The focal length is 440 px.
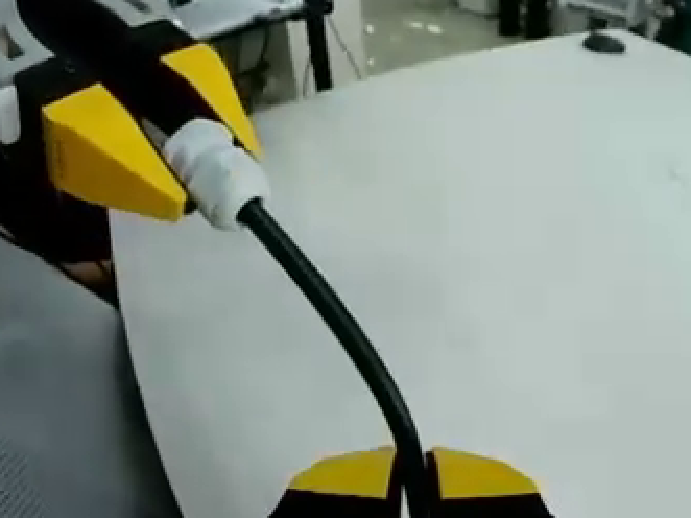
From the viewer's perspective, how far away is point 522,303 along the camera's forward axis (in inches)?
12.32

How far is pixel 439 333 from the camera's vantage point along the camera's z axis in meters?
0.306

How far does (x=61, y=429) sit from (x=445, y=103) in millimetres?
579

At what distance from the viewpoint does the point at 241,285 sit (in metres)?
0.364

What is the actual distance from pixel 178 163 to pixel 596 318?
0.302 metres

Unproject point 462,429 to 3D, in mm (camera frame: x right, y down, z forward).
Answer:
(69, 105, 250)

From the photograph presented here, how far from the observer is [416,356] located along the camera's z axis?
11.58 inches

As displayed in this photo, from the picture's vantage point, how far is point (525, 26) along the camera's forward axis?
2940mm

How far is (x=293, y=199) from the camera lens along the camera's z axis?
44.6 centimetres

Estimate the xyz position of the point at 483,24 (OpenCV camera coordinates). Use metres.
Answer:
(1.210, -2.136, 3.461)

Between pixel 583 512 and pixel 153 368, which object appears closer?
pixel 583 512

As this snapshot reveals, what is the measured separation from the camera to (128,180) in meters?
0.106

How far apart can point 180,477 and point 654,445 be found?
301mm

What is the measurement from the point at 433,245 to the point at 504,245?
0.203ft

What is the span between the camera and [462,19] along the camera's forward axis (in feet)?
11.757

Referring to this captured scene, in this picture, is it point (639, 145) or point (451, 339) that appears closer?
point (451, 339)

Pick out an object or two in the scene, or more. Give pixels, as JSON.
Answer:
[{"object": "black cable", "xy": [335, 314]}]

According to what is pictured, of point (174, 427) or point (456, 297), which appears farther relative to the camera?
point (456, 297)
